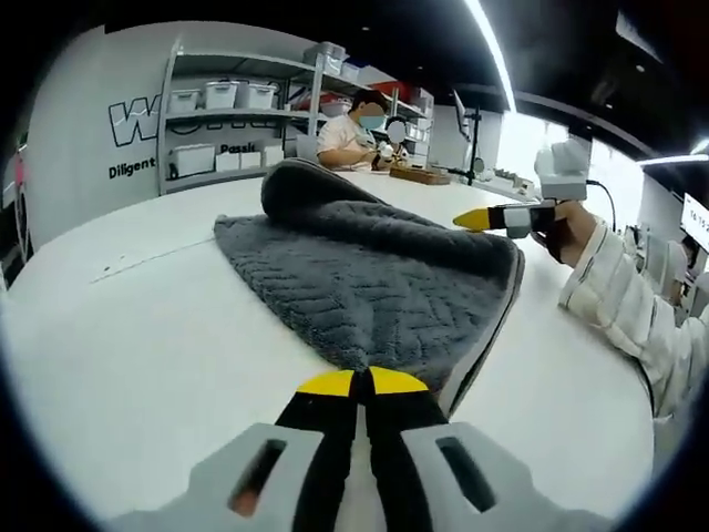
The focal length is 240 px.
Estimate the real-world distance between the surface at (411, 265) and the surface at (162, 293). Roughly is fine. Spell it out.
Twenty-five centimetres
From where the camera stands, is the surface at (411, 265) or the surface at (341, 150) closer?
The surface at (411, 265)
Which one is more in the foreground, the surface at (538, 137) or the surface at (295, 286)?
The surface at (295, 286)
